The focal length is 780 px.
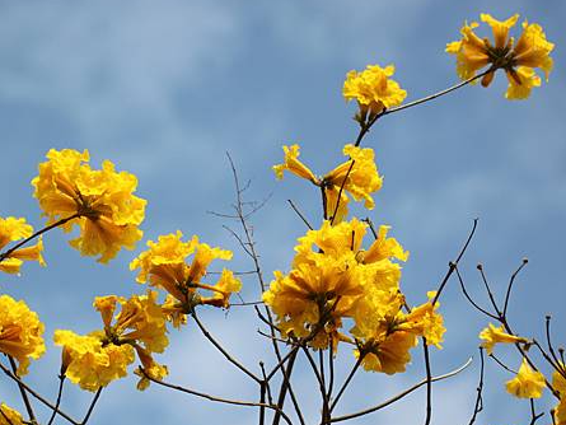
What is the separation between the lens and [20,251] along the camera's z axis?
3720 mm

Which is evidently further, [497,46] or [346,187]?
[497,46]

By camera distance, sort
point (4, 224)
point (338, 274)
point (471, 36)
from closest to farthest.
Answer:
point (338, 274) → point (4, 224) → point (471, 36)

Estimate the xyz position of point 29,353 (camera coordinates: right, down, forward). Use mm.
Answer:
(-1055, 586, 3226)

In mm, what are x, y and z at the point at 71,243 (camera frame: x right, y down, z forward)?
(-940, 139, 3457)

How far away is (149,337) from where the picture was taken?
3.31 meters

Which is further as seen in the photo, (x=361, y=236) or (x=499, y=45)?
(x=499, y=45)

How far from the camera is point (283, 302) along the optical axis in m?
2.98

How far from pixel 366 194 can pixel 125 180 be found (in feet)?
4.26

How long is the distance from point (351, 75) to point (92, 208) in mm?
1868

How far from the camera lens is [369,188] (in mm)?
4018

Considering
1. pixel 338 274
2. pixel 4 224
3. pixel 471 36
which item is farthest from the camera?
pixel 471 36

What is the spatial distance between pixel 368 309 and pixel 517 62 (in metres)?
2.76

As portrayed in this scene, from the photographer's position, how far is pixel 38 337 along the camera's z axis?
3270mm

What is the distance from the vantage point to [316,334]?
118 inches

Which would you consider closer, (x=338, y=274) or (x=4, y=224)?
(x=338, y=274)

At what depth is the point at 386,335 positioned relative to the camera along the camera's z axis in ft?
11.2

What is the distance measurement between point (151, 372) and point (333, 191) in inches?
53.5

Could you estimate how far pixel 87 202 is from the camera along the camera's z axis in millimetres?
3341

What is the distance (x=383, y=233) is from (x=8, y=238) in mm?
1715

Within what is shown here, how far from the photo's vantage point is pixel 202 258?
334 centimetres

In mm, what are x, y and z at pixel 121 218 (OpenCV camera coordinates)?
(-692, 25, 3333)

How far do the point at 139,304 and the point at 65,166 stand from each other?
0.66 m
